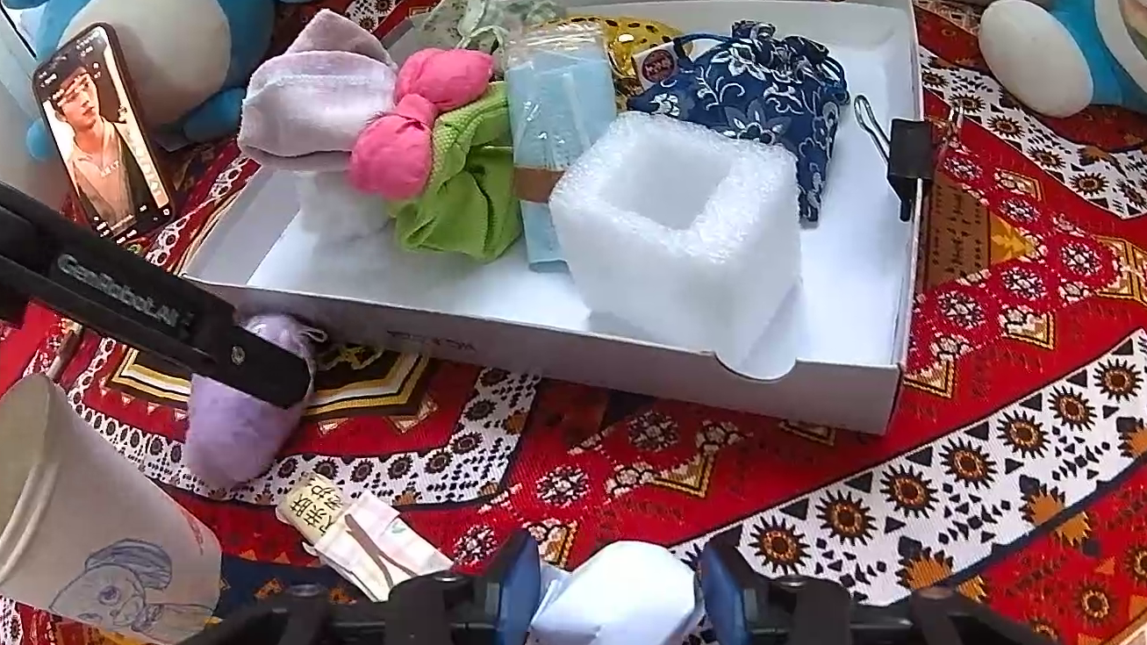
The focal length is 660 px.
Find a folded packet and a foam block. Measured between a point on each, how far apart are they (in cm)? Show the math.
Folded packet: pixel (354, 534), depth ≈ 18.7 cm
Foam block: pixel (679, 227), depth ≈ 16.4 cm
Gap in the image plane ≈ 12.9 cm
Depth gap = 18.7 − 16.4 = 2.3 cm
Distance = √(gap in the image plane² + depth gap²) = √(12.9² + 2.3²) = 13.1 cm
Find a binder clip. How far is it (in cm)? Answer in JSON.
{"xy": [907, 157], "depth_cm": 18.8}
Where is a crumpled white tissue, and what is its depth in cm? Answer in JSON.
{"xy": [618, 622], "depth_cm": 12.5}
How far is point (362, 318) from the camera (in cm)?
21.7
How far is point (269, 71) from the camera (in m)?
0.214
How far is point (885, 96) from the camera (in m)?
0.251
